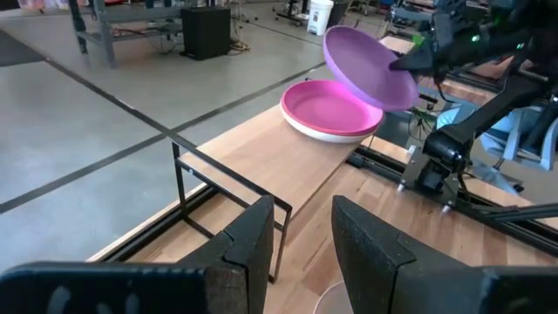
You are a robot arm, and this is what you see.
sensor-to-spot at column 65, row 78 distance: 2.75 metres
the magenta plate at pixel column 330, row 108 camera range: 0.59 metres
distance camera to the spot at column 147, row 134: 2.20 metres
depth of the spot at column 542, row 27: 0.45 metres
